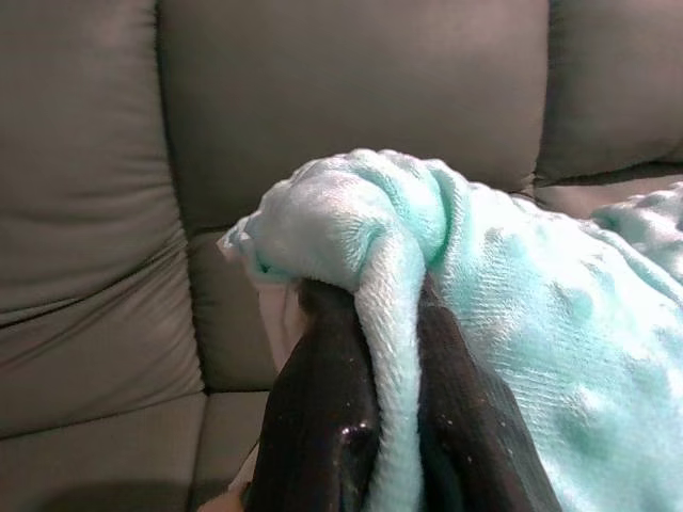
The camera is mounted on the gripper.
Tell me: point column 439, row 32 or point column 506, row 387, which is nearer the camera? Return JSON.
Answer:
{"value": "point column 506, row 387"}
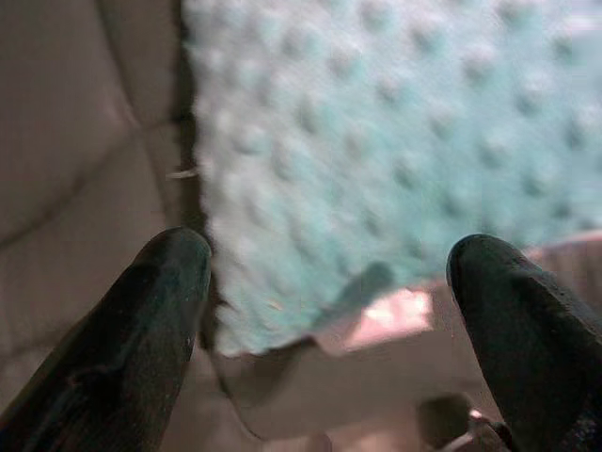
Tell me: point column 450, row 264 or point column 73, row 97, which is nearer the camera? Return JSON.
Answer:
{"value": "point column 450, row 264"}
